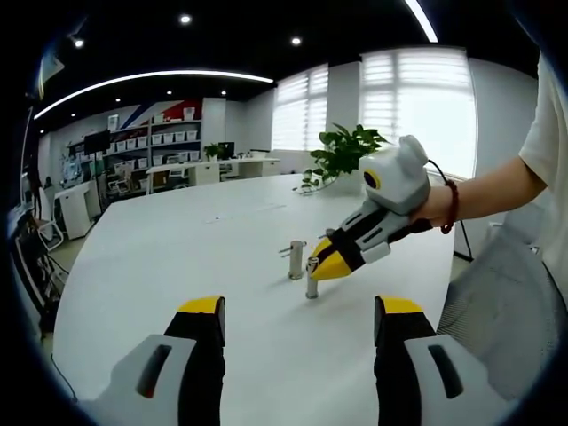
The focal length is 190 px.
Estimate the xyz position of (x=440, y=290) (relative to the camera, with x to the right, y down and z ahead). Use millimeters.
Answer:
(266, 137, 251)

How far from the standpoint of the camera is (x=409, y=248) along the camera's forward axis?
1.346ft

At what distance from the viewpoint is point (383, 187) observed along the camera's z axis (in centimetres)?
18.3

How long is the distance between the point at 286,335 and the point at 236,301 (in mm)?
91

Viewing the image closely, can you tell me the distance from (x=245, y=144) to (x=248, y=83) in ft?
6.166

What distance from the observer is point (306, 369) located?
15.0cm

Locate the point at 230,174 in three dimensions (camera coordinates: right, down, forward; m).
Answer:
(-1.620, -1.024, 4.276)

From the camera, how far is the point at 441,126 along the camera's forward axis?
1625 millimetres

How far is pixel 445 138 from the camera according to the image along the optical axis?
1.634 metres

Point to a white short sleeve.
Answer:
(543, 115)

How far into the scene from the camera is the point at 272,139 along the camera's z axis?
165.42 inches

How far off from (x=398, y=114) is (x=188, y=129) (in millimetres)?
4888

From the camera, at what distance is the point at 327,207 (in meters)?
0.690

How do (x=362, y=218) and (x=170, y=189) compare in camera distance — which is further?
(x=170, y=189)

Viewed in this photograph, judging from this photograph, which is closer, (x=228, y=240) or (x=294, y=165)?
(x=228, y=240)

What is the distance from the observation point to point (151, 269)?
27.1 centimetres

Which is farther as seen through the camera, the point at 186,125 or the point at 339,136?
the point at 186,125

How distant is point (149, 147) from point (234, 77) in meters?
2.869
